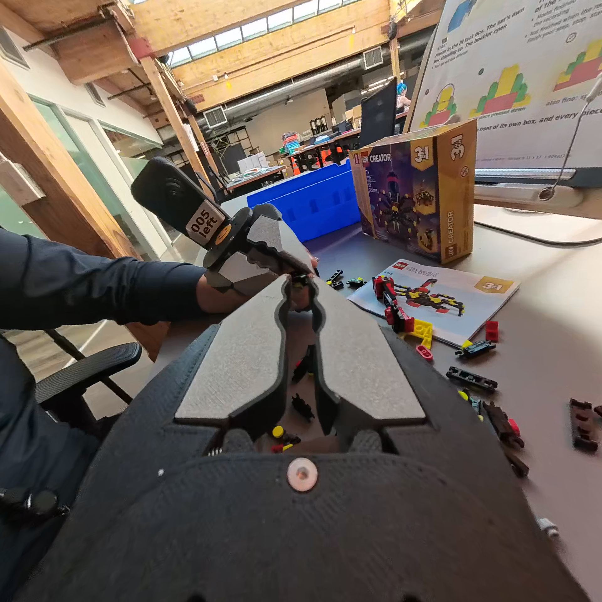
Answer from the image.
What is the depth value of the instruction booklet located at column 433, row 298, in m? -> approximately 0.261 m
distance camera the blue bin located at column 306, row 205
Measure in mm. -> approximately 489 mm
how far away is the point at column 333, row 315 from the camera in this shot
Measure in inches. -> approximately 4.0 in
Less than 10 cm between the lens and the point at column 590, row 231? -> nope
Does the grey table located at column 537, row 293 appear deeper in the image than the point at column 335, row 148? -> nope
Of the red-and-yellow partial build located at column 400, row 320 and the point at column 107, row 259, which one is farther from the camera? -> the point at column 107, row 259
